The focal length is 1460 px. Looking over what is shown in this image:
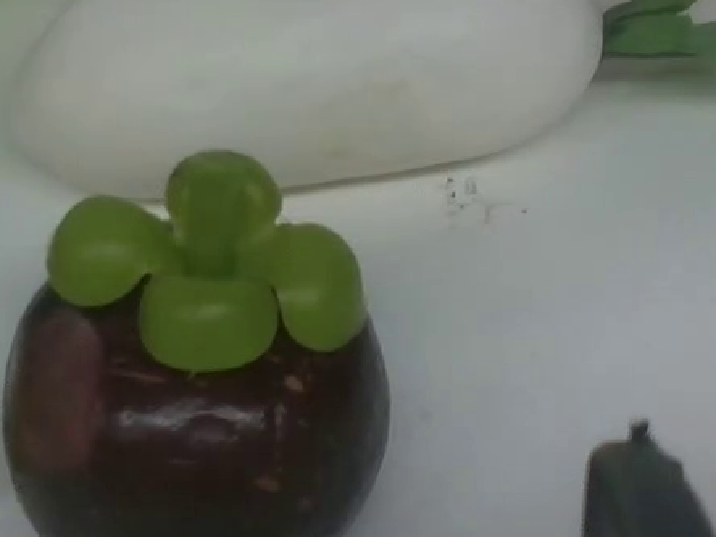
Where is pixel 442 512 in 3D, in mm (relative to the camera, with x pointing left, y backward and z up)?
(-15, -266, -43)

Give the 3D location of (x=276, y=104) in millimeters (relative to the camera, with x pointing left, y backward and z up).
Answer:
(16, -296, 34)

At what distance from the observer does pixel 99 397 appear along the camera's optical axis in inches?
8.59

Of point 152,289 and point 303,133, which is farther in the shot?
point 303,133

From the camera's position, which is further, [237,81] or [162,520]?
[237,81]

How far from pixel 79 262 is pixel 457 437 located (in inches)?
3.46

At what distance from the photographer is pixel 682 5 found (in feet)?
1.107

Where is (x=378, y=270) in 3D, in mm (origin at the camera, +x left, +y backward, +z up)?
(-4, -306, 0)

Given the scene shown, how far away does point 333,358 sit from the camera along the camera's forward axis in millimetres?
230

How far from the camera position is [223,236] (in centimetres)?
22.4

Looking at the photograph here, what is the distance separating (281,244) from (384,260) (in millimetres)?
81

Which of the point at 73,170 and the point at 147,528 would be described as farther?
the point at 73,170

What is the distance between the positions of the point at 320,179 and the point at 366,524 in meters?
0.084

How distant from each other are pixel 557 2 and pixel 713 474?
0.103m

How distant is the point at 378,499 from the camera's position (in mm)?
267

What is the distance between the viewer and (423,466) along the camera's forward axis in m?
0.272

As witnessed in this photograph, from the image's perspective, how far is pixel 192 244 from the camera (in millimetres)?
224

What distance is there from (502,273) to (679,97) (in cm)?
7.1

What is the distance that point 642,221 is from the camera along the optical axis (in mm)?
317

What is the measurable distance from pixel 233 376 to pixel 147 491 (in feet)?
0.070

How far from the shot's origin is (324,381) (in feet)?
0.747
